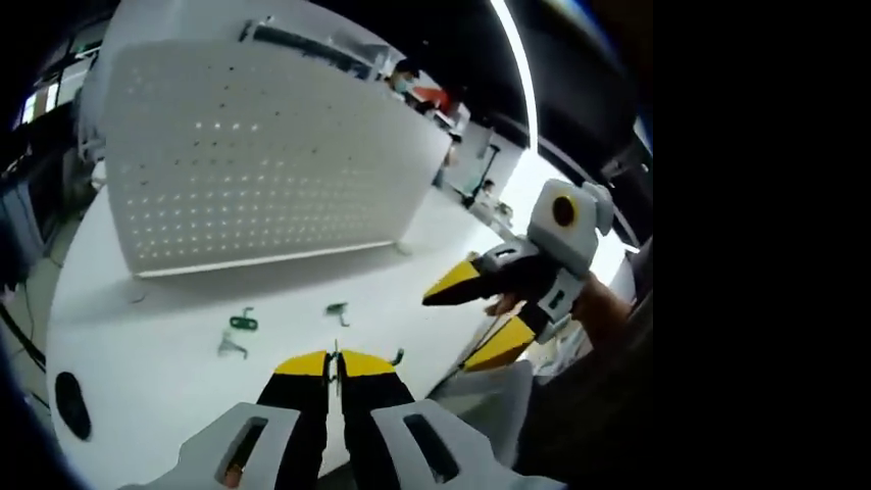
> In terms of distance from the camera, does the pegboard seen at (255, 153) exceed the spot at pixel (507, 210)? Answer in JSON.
{"answer": false}
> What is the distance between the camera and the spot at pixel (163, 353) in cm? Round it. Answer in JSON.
{"answer_cm": 21}
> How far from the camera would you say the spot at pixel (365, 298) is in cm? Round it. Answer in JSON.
{"answer_cm": 44}
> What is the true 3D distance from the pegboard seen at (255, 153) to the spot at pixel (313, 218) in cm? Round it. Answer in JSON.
{"answer_cm": 18}
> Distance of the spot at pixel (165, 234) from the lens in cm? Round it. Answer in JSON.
{"answer_cm": 27}
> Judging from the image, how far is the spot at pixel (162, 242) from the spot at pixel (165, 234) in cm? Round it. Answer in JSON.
{"answer_cm": 2}
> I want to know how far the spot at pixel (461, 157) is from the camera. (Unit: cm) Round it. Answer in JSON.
{"answer_cm": 416}
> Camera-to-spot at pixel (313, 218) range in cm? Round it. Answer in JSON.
{"answer_cm": 42}
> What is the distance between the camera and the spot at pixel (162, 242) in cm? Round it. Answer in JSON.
{"answer_cm": 27}
